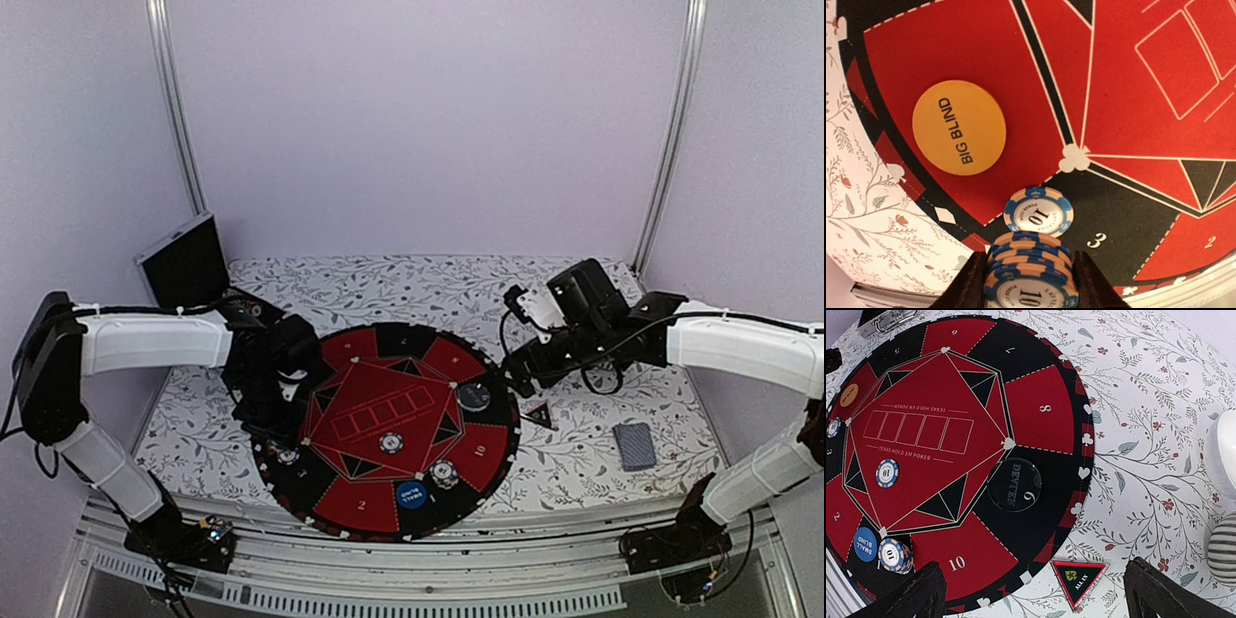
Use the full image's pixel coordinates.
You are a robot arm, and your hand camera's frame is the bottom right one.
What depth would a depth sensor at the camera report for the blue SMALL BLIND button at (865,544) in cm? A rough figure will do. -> Roughly 22 cm.
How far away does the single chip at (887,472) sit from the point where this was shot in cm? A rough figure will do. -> Roughly 25 cm.
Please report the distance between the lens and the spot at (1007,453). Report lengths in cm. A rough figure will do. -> Roughly 25 cm.
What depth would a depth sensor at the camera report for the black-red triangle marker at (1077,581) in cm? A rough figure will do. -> Roughly 21 cm.
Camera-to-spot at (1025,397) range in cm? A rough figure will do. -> Roughly 27 cm.
